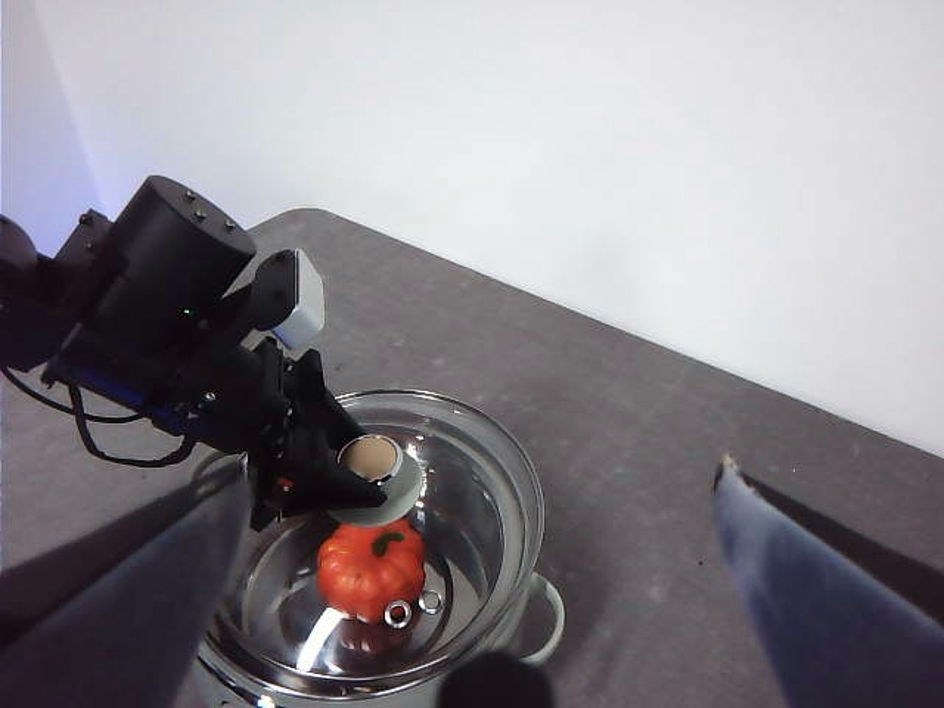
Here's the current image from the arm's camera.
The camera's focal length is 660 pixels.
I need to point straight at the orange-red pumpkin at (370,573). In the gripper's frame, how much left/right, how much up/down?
Left 8.1 cm and down 25.3 cm.
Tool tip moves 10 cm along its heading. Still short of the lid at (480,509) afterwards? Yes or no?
Yes.
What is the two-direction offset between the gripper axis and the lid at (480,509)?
Left 0.2 cm and down 24.8 cm.
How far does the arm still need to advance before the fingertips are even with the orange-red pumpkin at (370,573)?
27.8 cm.
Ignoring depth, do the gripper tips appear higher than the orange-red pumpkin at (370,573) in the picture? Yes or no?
Yes.
